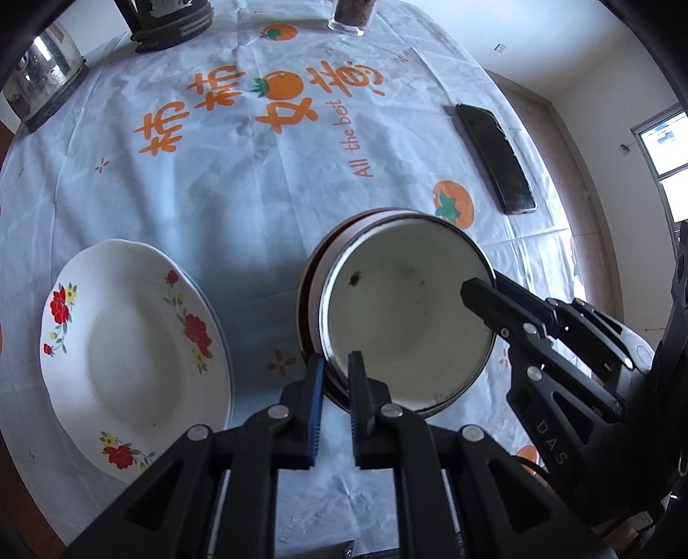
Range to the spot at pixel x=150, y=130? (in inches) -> 6.9 inches
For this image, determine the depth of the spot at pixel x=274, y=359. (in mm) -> 181 millimetres
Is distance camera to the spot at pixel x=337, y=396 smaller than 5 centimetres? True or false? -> false
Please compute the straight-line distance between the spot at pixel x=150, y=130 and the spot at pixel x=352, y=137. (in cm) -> 20.7 centimetres
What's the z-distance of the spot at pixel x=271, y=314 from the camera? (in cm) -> 18.4 centimetres
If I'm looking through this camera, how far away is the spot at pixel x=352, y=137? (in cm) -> 21.5 centimetres
